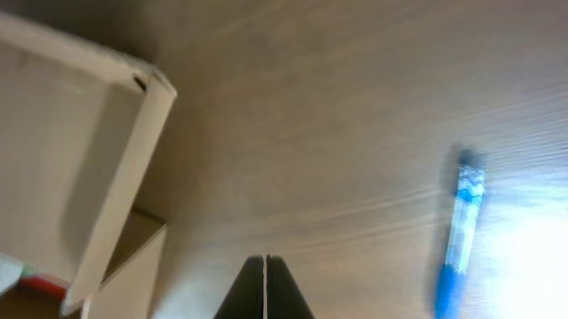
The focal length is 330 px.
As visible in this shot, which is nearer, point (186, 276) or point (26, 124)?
point (26, 124)

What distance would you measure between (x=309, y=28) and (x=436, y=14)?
0.082 m

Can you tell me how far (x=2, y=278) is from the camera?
206 mm

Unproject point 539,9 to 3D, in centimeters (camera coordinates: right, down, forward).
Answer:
(15.7, -9.2, 20.9)

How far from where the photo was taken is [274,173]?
10.44 inches

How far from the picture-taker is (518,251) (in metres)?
0.254

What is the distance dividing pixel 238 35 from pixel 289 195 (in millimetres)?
129

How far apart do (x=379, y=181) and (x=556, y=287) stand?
0.151 meters

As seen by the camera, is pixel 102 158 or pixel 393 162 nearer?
pixel 102 158

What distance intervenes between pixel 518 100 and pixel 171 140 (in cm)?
25.3

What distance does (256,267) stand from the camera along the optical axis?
0.282ft

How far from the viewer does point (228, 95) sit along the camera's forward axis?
0.253m

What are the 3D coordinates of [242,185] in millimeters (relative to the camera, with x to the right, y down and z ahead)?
(-35, 21, 273)

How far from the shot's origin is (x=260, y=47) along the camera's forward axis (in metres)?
0.239

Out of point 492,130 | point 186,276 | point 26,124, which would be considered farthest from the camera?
point 186,276

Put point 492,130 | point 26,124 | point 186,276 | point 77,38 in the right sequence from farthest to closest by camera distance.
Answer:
point 186,276
point 77,38
point 492,130
point 26,124

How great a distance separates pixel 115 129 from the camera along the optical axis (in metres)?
0.209

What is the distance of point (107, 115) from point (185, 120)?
0.065 meters

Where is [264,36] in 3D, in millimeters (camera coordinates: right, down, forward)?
(-14, -89, 237)

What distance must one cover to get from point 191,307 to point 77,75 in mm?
230

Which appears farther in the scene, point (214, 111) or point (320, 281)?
point (320, 281)

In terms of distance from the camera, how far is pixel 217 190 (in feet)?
0.910

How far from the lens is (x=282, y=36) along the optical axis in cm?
23.5
